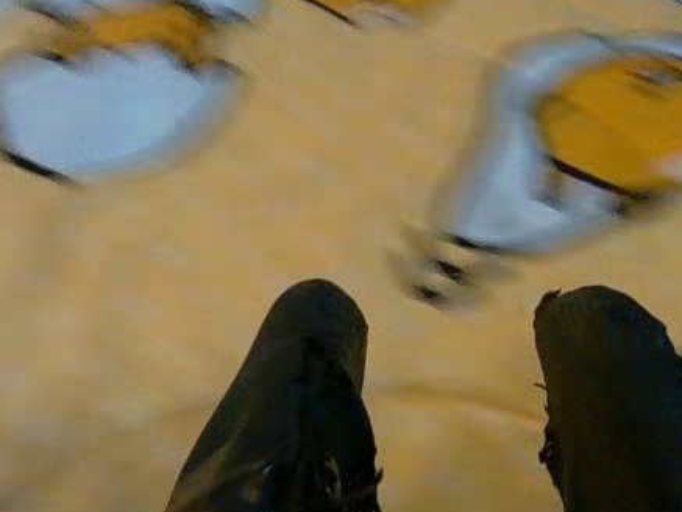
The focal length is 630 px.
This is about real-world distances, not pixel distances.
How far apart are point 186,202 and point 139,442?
117 mm

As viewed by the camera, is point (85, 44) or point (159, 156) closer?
point (159, 156)

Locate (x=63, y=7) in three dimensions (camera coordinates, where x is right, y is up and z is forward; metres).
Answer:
(-0.185, 0.167, 0.448)

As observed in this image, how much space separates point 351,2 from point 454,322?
28.4 centimetres

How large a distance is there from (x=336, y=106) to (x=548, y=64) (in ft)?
0.451

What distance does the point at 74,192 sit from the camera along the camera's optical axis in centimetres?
32.0

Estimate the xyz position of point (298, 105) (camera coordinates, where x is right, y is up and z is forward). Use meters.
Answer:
(-0.024, 0.085, 0.366)

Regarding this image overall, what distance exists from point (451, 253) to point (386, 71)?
154 mm

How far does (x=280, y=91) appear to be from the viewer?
37.7 cm

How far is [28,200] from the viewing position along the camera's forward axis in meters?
0.316

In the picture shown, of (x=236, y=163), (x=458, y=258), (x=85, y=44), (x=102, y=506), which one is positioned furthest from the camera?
(x=85, y=44)

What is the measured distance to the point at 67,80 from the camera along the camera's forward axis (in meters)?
0.383

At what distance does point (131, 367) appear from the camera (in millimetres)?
259

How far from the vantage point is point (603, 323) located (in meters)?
0.083

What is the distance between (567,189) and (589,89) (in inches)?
3.62

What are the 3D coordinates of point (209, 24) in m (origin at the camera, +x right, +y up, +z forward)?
(-0.085, 0.151, 0.428)

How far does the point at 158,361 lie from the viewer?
260mm

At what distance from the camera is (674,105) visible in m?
0.356

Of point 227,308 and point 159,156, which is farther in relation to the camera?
point 159,156

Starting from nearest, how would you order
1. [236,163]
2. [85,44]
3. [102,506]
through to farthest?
[102,506] < [236,163] < [85,44]

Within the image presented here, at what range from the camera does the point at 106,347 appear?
26.3 cm

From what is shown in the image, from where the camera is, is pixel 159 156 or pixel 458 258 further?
pixel 159 156

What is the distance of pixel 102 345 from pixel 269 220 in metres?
0.090
